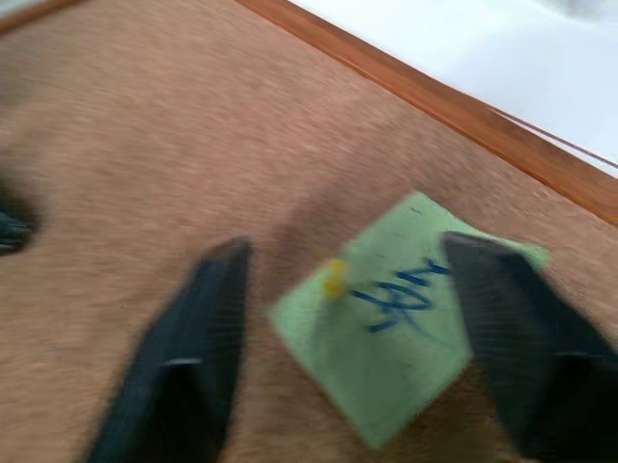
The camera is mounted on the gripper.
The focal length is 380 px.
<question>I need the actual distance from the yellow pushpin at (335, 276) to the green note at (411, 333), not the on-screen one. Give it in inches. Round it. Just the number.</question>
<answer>1</answer>
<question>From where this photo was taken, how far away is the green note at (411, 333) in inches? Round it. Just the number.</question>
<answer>4</answer>
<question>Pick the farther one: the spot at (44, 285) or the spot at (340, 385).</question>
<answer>spot at (44, 285)</answer>
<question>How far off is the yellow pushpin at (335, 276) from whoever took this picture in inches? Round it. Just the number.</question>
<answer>5</answer>
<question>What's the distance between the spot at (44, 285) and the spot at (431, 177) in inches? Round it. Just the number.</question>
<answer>5</answer>
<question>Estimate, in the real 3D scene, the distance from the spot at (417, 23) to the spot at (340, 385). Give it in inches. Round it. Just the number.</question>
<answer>8</answer>
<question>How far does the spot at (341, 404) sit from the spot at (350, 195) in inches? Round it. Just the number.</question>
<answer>3</answer>
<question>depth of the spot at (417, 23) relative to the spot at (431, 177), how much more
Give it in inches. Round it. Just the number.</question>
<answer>3</answer>
